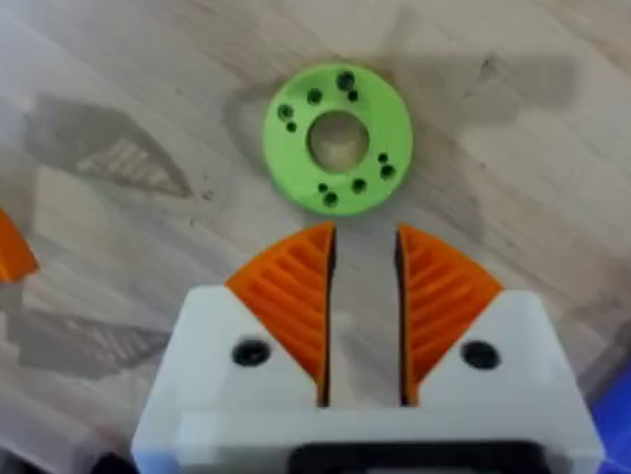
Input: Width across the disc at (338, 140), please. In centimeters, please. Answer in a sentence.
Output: Edge to edge, the disc at (338, 140) spans 8.8 cm.
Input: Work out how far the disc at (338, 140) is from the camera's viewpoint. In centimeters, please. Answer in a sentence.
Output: From where the picture was taken, the disc at (338, 140) is about 31.7 cm away.
